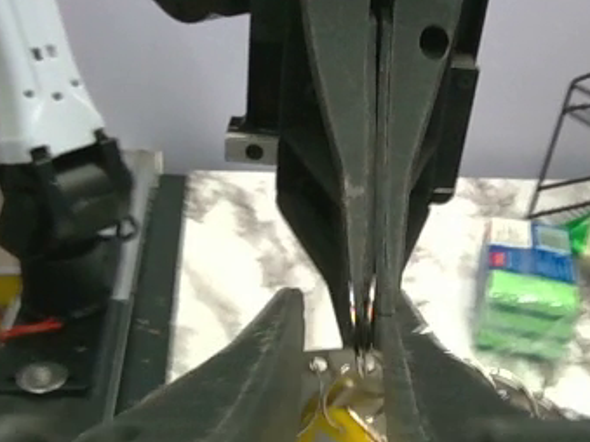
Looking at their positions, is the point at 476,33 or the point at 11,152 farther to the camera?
the point at 11,152

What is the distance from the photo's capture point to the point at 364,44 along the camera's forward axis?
0.177 metres

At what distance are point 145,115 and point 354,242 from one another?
2.230 feet

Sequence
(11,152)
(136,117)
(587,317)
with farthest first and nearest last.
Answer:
(136,117), (587,317), (11,152)

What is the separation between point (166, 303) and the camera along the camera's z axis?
59.5 centimetres

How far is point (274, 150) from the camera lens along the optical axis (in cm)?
23.1

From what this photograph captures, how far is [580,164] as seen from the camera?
2.865ft

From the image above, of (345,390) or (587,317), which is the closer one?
(345,390)

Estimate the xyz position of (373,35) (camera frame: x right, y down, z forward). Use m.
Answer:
(0.021, -0.049, 0.180)

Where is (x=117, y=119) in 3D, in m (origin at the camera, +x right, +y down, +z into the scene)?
(-0.201, -0.117, 0.808)

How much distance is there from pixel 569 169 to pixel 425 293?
0.375 meters

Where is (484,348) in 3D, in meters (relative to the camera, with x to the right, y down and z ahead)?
(0.158, 0.107, 0.558)

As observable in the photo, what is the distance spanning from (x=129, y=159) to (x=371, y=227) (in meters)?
0.681

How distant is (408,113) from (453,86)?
4.2 centimetres

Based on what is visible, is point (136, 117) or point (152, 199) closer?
point (152, 199)

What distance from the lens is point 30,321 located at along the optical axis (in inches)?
21.64

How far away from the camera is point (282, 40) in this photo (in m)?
0.208

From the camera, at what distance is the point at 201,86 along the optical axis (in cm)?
79.4

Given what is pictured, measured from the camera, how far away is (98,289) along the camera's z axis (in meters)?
0.560

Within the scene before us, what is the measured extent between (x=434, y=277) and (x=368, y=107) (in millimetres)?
494

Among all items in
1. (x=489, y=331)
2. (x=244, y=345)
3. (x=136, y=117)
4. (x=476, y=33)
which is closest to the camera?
(x=244, y=345)

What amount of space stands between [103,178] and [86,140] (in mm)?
30

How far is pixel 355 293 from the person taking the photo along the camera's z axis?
16.3cm
